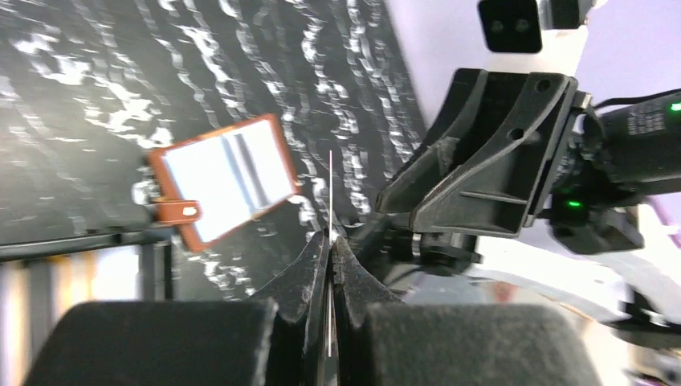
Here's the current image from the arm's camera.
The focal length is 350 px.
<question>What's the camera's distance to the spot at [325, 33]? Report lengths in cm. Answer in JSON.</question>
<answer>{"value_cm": 50.4}</answer>
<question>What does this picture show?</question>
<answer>It shows a wrist view of a black marbled surface with a flat orange-brown bordered item on it, and a second black robot gripper on the right.</answer>
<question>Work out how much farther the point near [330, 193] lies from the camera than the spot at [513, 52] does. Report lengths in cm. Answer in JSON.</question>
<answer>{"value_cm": 24.8}</answer>
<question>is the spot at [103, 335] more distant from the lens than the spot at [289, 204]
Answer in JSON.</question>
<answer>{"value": false}</answer>
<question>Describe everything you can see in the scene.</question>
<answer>A dark surface with white marble-like veins fills much of the view, and a flat rectangular object with an orange-brown border and a pale, shiny middle lies on it. On the right is another robot arm with a black gripper, and a dark-framed object with pale and orange stripes is partly visible at the lower left. My own dark gripper fingers point up from the bottom edge, and the background on the right is pale and blurry.</answer>
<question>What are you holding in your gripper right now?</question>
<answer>Nothing that I can see.</answer>
